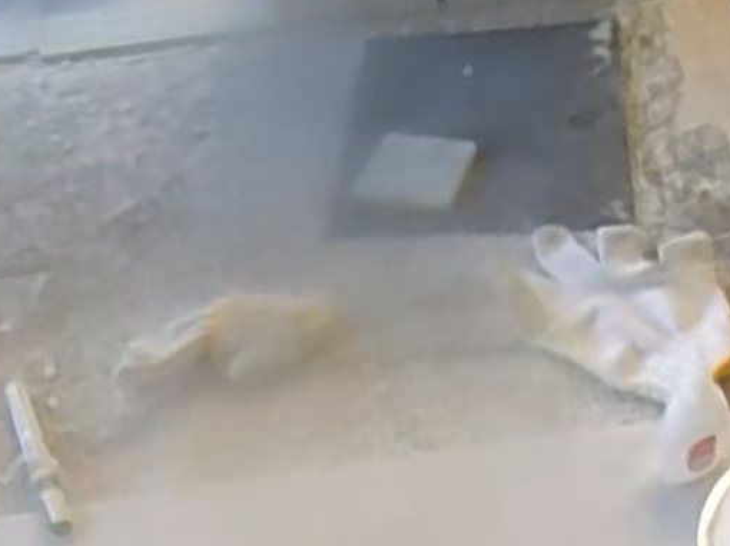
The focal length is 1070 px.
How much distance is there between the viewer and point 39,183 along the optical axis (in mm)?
912

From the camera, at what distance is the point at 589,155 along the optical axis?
32.45 inches

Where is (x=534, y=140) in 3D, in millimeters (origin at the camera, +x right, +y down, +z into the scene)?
(134, -104, 842)

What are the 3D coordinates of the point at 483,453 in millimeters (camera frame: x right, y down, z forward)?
(70, 107, 624)

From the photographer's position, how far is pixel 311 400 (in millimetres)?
691

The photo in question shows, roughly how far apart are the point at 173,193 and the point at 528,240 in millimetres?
299

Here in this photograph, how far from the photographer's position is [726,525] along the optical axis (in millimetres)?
517

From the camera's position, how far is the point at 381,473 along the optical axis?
631mm

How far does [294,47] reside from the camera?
99.8 cm

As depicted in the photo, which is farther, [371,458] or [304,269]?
[304,269]

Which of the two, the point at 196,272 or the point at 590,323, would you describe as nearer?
the point at 590,323

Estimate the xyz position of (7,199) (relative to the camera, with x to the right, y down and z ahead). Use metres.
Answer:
(-0.291, -0.059, 0.904)

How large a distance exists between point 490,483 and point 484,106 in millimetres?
377

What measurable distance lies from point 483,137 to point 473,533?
1.218 feet

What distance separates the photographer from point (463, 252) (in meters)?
0.754

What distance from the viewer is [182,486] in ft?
2.161

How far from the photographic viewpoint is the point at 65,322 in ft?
2.594

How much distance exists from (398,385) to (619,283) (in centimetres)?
16.1

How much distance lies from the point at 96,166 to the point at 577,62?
41.6 cm

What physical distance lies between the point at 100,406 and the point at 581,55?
1.638ft
